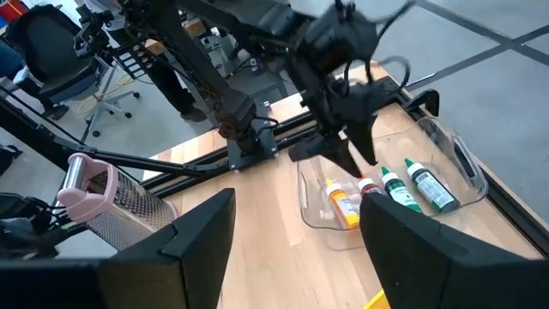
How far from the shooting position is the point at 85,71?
271.4cm

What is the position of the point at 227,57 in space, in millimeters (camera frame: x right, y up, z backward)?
(-430, 895, -2639)

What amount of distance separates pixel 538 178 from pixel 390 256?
1.62 meters

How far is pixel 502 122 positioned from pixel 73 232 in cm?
193.4

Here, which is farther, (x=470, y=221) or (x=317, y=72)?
(x=470, y=221)

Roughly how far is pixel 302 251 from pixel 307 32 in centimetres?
36.0

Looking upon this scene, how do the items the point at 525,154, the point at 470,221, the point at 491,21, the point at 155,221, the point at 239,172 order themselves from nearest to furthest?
the point at 470,221 → the point at 155,221 → the point at 239,172 → the point at 525,154 → the point at 491,21

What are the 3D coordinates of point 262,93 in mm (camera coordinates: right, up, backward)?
(-79, 457, -2152)

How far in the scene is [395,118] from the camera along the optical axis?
0.62m

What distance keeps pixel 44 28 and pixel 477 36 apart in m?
3.67

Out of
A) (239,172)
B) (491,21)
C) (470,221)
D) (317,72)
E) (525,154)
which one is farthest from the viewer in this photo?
(491,21)

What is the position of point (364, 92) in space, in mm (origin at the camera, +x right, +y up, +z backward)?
(120, 80, -368)

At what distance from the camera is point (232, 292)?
493 mm

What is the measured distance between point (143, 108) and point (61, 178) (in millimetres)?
1043

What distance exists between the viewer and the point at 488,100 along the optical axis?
1582mm

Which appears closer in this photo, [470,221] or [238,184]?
[470,221]

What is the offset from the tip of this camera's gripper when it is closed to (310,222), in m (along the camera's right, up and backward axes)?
(0.061, -0.114, -0.419)

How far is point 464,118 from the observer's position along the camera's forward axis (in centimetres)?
156.2

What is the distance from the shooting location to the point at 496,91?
1.60 metres

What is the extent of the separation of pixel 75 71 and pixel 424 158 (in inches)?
129.28

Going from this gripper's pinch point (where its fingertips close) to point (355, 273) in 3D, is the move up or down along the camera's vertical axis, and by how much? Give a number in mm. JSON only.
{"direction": "down", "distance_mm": 173}

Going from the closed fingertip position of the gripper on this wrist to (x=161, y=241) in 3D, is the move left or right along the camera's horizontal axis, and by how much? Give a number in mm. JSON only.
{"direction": "left", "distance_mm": 36}

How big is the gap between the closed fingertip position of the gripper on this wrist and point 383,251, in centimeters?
3.5

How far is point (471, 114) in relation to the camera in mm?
1563

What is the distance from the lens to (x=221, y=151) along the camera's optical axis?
28.81 inches

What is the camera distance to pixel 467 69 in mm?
1785

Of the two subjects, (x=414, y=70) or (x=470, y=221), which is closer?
(x=470, y=221)
